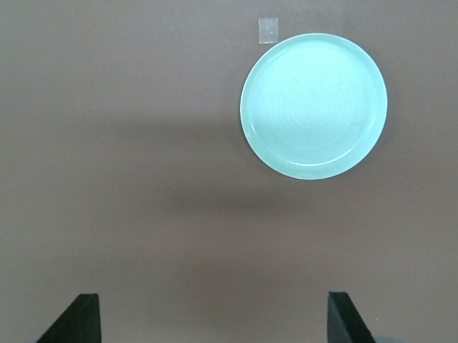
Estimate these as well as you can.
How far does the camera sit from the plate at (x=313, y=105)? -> The depth is 49.6 cm.
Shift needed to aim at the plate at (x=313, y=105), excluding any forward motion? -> 10.6 cm right and 9.6 cm up in the gripper's frame.
